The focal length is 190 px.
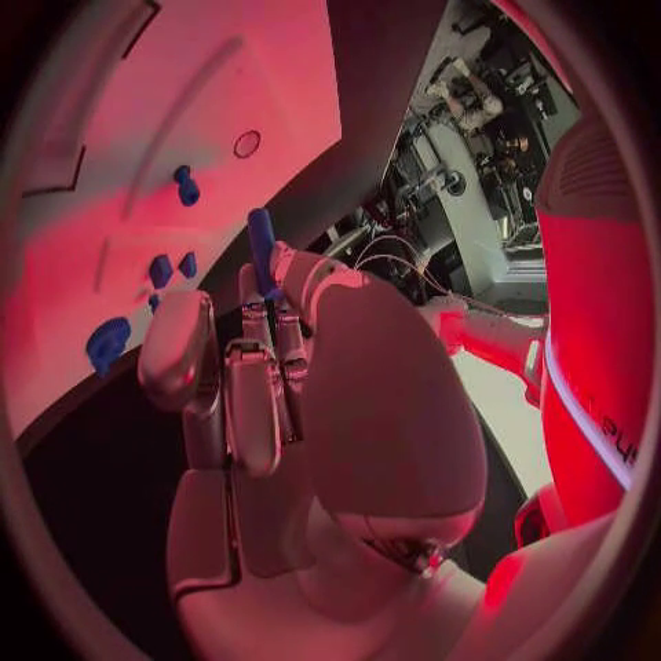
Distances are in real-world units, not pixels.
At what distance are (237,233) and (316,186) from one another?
0.462 feet

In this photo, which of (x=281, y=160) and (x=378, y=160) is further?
(x=378, y=160)

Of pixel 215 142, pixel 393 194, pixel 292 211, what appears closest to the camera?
pixel 215 142

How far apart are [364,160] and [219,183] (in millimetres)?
272

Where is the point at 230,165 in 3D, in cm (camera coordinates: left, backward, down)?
(7.7, -11.4, -10.5)

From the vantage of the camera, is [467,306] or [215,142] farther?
[467,306]

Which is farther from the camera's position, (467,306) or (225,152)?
(467,306)

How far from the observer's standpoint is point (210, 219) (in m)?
0.152

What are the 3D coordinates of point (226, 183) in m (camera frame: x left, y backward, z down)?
(0.087, -0.129, -0.102)

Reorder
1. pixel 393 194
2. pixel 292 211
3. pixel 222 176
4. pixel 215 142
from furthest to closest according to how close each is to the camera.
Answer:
pixel 393 194, pixel 292 211, pixel 222 176, pixel 215 142

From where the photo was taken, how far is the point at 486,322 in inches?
12.89

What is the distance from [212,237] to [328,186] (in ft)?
0.710

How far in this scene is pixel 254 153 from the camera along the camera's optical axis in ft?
0.397

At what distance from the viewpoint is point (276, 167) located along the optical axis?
161 mm

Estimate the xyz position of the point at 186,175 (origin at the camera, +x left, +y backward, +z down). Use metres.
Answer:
(0.091, -0.083, -0.080)

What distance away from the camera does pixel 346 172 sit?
290 millimetres

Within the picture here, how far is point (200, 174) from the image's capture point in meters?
0.097

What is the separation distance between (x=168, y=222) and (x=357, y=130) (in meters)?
0.231

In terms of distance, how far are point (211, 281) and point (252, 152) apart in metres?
0.228

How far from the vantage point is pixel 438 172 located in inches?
40.82

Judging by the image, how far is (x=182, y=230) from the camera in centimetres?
13.0

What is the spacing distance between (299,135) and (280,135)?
2.5 cm

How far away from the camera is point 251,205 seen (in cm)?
19.2
